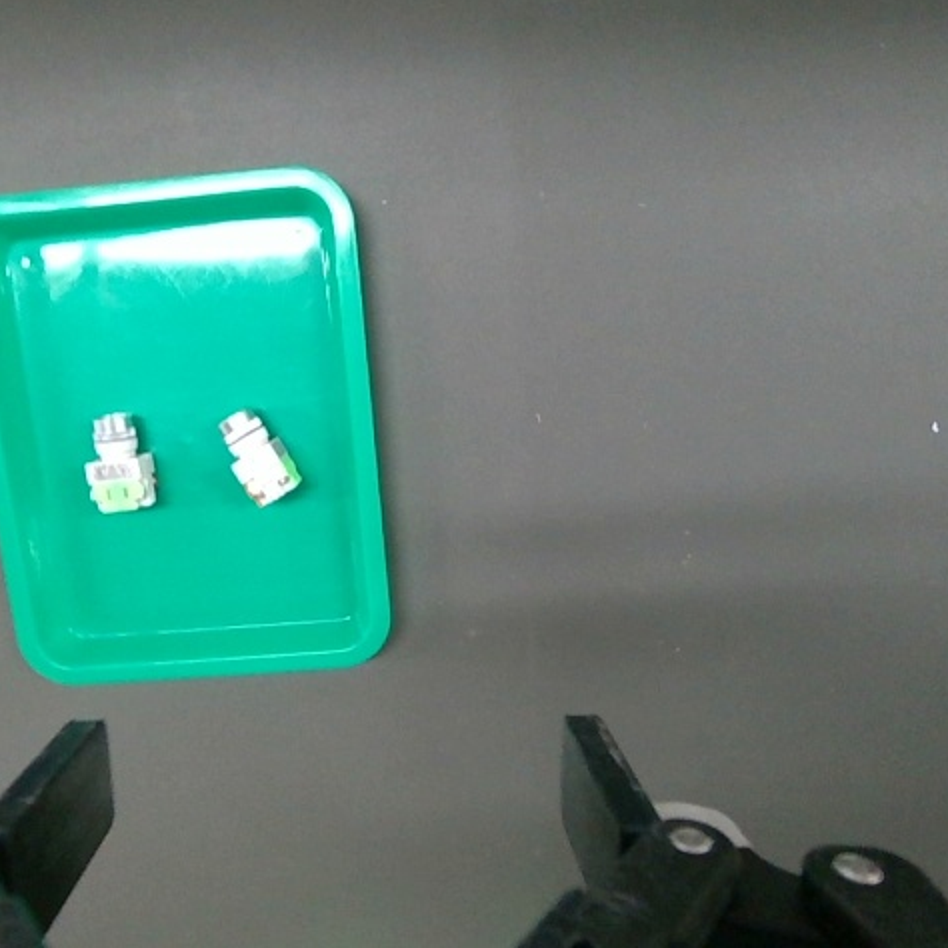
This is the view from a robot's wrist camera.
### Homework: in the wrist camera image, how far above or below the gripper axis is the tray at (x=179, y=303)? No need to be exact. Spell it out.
One hundred forty-seven millimetres up

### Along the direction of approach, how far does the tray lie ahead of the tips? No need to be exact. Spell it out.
Three hundred seventy-three millimetres

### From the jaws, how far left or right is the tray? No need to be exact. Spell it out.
One hundred thirty-two millimetres left

